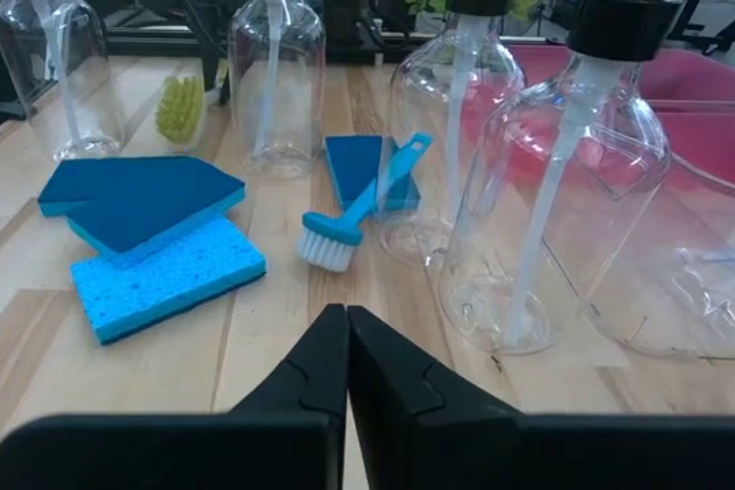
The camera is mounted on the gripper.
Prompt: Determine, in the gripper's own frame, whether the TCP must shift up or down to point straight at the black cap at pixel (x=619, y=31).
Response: Move up.

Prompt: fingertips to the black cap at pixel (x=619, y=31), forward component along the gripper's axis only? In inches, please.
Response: 3.1 inches or so.

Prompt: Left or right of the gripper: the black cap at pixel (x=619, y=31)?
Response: The black cap at pixel (x=619, y=31)? right.

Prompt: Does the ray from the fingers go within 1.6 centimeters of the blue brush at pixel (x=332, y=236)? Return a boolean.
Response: false

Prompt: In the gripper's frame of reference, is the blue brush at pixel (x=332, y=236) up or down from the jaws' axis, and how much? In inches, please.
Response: It's 1.4 inches down.

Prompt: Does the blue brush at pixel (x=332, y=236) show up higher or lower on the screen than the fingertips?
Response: The blue brush at pixel (x=332, y=236) is higher in the 2D image.

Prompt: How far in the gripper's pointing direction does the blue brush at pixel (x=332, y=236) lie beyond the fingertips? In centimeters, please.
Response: Looks like 16.5 centimeters.

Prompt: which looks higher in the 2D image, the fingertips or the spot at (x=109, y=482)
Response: In the 2D image, the fingertips appear higher than the spot at (x=109, y=482).

